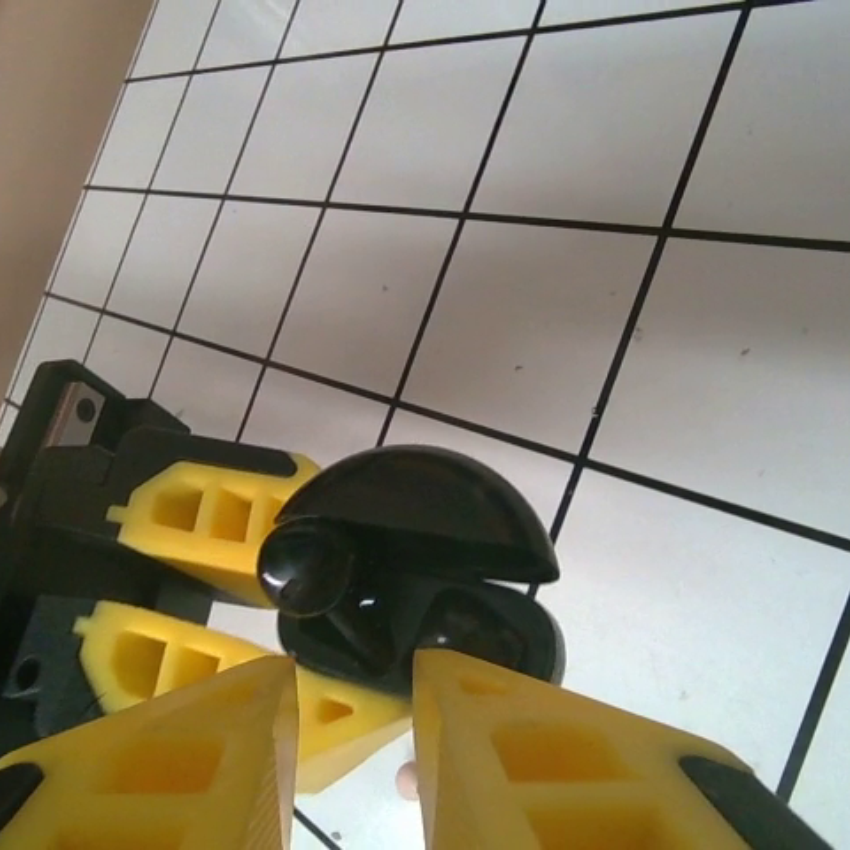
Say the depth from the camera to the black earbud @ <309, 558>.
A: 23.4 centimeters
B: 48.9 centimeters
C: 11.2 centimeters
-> C: 11.2 centimeters
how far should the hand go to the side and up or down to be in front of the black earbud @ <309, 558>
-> 0.7 centimeters left, 0.5 centimeters up.
